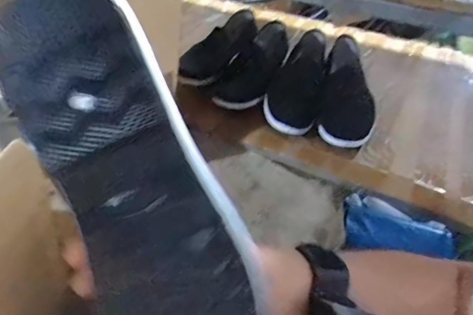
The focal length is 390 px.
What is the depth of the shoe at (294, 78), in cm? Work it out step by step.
Edge pixels: (312, 30), (284, 134)
Actual span across the line of sight ≈ 20.2 cm
Apparent span = √((312 - 284)² + (134 - 30)²) = 108 px
Depth = focal length · actual span / apparent span = 390 · 20.2 / 108 = 72.9 cm
